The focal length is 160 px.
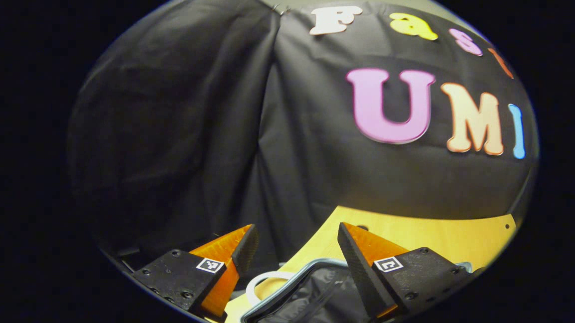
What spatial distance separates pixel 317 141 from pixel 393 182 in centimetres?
35.8

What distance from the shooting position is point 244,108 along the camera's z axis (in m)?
0.624

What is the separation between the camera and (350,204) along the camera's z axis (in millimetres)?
623

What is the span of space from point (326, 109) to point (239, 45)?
53.5 cm

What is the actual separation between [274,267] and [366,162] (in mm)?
886

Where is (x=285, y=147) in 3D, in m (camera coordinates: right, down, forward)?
(-0.008, -0.073, 0.712)

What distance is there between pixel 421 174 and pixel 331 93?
49.6 cm

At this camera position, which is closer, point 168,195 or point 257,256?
point 168,195

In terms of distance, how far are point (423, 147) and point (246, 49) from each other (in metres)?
0.876

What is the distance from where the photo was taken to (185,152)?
1.588 ft

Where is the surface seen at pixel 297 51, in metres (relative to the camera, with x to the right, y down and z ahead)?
(0.036, -0.587, 0.576)

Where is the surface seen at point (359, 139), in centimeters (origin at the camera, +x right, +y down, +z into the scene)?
(26.4, -9.3, 53.4)

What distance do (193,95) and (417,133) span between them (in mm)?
810

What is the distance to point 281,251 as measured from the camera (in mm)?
886

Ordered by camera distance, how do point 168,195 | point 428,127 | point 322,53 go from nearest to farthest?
point 428,127 → point 168,195 → point 322,53

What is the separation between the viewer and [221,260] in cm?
7.5

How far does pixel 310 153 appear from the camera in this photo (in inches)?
26.31

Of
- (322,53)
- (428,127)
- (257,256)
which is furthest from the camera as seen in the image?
(257,256)

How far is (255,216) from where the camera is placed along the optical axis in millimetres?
746

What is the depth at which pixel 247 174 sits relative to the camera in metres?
0.729

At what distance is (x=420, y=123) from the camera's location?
38.9 centimetres

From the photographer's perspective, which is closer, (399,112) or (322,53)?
(399,112)

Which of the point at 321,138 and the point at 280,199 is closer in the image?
the point at 321,138
